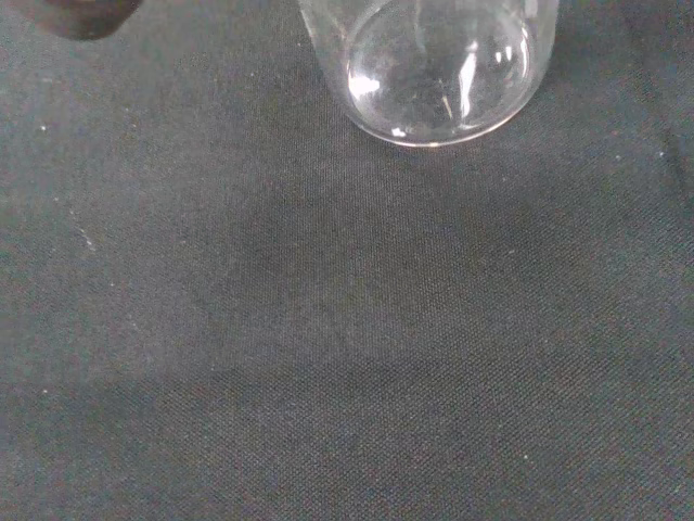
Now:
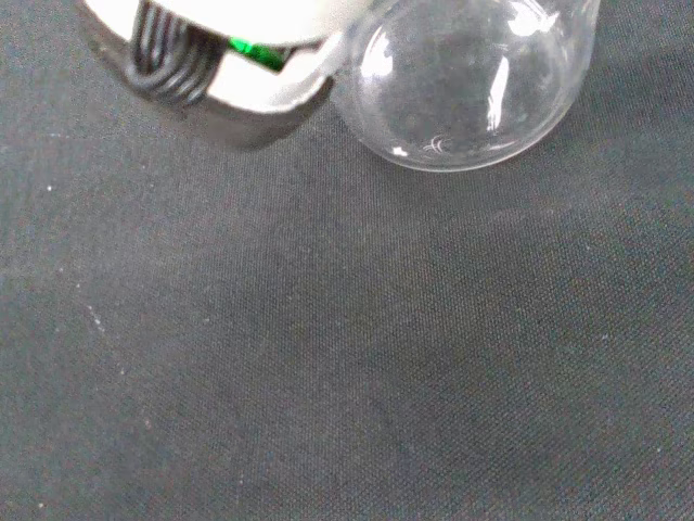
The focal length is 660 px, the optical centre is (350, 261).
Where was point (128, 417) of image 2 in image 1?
[117, 320]
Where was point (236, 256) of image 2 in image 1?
[209, 188]
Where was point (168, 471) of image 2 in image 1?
[152, 363]
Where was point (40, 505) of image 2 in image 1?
[44, 391]
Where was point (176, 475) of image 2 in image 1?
[158, 366]
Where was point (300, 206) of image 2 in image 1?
[265, 145]
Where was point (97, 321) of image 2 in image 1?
[88, 242]
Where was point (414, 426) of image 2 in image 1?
[355, 325]
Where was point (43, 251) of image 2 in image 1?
[40, 182]
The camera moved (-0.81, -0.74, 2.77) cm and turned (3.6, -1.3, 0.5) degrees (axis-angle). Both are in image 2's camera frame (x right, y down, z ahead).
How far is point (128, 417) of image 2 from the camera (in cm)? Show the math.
Match in image 1: (117, 320)
Lens distortion: small
With the camera's turn undone = (117, 320) rotated by (-3.6, 1.3, -0.5) degrees = (133, 363)
Shift in y = 363 - 417 = -54 px
Pixels from centre = 363 - 261 = 102 px
Depth = (focal length * move down - pixels from centre * move ahead) / shift = (660 * (-0.74) - 102 * 2.77) / (-54) = (-488.4 - 282.54) / (-54) = -770.94 / (-54) = 14.3 cm
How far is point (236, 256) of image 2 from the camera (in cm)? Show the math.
Match in image 1: (209, 188)
Lens distortion: small
With the camera's turn undone = (209, 188) rotated by (-3.6, 1.3, -0.5) degrees = (225, 231)
Shift in y = 231 - 256 = -25 px
Pixels from centre = 231 - 261 = -30 px
Depth = (focal length * move down - pixels from centre * move ahead) / shift = (660 * (-0.74) - (-30) * 2.77) / (-25) = (-488.4 - (-83.1)) / (-25) = -405.3 / (-25) = 16.2 cm
